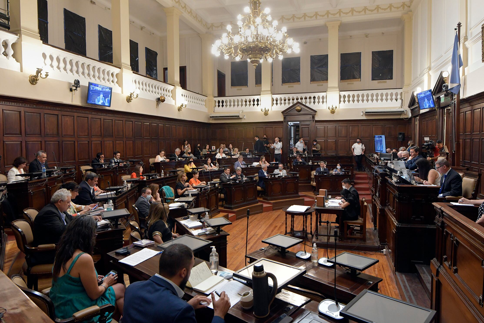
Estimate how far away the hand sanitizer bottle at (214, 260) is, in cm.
270.9
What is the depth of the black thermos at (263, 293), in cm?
188.8
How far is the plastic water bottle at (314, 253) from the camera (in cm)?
293.2
